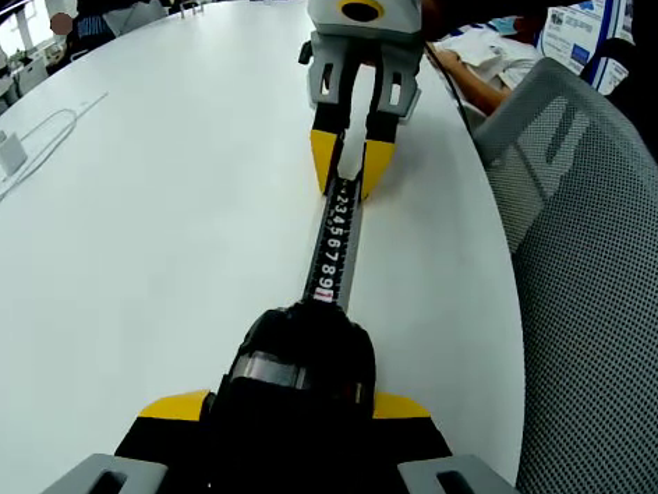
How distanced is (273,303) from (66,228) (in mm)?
212

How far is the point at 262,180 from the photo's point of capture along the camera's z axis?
0.24 metres

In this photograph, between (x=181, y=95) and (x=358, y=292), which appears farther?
(x=181, y=95)

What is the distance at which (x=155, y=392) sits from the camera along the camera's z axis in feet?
0.43

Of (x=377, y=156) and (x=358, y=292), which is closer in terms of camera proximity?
(x=358, y=292)

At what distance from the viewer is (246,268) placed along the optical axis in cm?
18.9

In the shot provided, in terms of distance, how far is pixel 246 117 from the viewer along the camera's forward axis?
0.31m

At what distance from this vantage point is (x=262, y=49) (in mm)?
485

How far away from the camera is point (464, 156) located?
0.990 ft

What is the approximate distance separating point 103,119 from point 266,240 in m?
0.35

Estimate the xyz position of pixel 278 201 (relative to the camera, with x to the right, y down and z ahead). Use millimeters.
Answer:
(-40, -36, 229)

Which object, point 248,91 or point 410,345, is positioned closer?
point 410,345

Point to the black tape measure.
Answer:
(293, 399)

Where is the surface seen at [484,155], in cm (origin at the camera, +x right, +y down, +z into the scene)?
(20.4, -11.8, 33.2)

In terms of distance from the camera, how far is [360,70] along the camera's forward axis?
425 millimetres

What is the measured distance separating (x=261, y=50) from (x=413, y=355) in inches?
22.84

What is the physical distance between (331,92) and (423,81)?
323mm

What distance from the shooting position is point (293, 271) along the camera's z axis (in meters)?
0.19
